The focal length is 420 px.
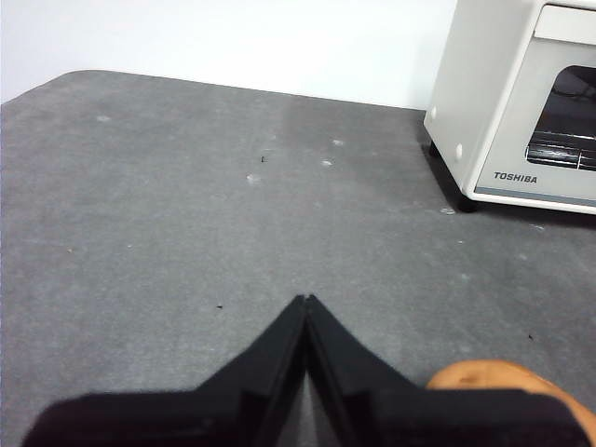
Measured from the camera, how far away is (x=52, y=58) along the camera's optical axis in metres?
0.690

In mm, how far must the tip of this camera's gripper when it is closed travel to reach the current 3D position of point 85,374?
174

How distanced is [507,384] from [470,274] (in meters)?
0.161

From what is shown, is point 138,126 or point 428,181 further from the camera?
point 138,126

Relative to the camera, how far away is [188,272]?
0.314 m

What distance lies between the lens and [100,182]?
1.324 ft

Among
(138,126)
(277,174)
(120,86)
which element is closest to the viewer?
(277,174)

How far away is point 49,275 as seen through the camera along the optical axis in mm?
296

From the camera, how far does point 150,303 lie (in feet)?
0.933

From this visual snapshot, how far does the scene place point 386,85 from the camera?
28.68 inches

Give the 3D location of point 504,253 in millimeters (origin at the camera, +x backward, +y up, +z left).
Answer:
(-384, -27, -180)

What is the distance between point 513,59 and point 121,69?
0.604 meters

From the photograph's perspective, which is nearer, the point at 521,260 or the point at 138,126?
the point at 521,260

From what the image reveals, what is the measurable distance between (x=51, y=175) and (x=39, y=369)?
0.232 metres

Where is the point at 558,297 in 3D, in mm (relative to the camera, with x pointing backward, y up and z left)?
(-340, -59, -203)

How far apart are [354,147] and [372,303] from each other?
0.967 feet

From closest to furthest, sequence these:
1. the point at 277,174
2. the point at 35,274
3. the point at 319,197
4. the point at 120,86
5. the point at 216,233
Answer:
the point at 35,274, the point at 216,233, the point at 319,197, the point at 277,174, the point at 120,86

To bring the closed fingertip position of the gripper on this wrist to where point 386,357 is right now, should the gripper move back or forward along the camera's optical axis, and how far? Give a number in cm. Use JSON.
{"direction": "forward", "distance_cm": 14.6}

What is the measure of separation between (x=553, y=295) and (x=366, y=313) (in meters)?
0.162

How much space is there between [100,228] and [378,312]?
23.1cm

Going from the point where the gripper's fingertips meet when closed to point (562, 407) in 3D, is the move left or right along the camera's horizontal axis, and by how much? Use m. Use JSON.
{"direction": "right", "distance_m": 0.032}

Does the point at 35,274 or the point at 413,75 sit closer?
the point at 35,274

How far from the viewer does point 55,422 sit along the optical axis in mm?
53

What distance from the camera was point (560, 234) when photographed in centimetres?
42.6

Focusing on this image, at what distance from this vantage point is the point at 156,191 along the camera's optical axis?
0.404 meters

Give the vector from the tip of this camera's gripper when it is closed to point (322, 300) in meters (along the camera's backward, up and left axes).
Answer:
(-0.183, -0.026, -0.012)

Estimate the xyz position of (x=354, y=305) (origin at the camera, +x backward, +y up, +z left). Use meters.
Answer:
(-0.305, -0.059, -0.036)
